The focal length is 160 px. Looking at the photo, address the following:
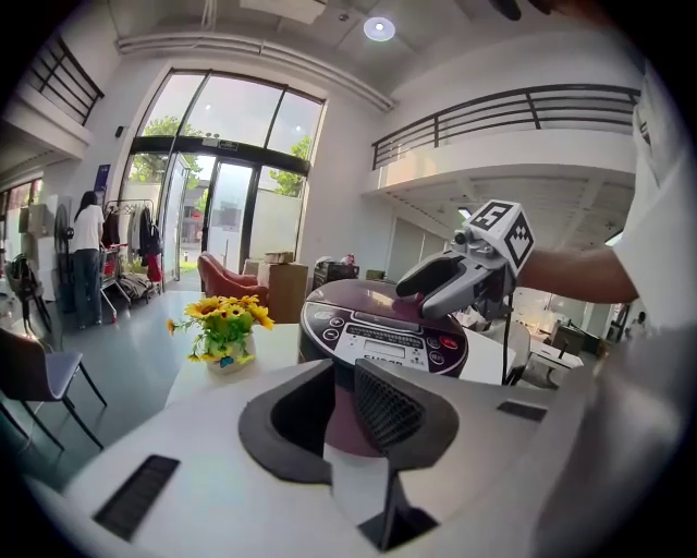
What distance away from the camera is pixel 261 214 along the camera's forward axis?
2736 mm

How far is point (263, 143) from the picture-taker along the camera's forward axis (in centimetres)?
236.7

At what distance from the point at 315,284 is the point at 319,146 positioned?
2.704 metres

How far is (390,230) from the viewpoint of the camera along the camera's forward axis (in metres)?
4.114

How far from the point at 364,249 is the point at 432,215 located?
2.626 m

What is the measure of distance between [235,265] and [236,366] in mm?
2980

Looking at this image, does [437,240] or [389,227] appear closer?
[389,227]

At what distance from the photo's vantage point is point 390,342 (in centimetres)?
16.0

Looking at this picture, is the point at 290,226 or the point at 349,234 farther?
the point at 349,234

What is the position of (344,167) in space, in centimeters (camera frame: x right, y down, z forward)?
(2.3, -235.8, 305.3)

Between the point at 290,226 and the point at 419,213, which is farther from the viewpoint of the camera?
the point at 419,213

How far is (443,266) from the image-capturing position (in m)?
0.233

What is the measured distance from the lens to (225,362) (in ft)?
0.914

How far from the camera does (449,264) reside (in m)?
0.228

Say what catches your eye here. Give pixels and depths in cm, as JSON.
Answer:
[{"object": "cooker", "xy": [382, 327], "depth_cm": 18.1}]

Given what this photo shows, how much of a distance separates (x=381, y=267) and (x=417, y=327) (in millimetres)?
4223

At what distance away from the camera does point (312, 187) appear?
285.7 centimetres

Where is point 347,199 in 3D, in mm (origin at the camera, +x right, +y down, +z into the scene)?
(92, -1696, 3287)
